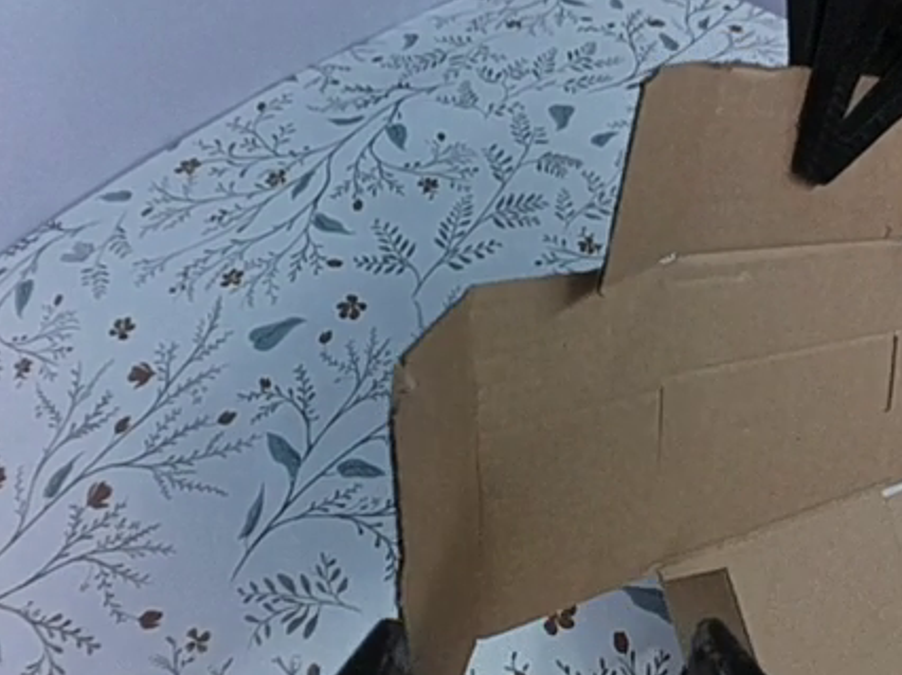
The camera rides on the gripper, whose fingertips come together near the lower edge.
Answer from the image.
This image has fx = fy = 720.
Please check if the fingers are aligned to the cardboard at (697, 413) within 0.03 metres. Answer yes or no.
No

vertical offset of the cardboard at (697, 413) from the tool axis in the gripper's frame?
Shift 0.036 metres down.

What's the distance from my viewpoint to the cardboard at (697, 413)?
The cardboard at (697, 413) sits about 0.210 metres away.

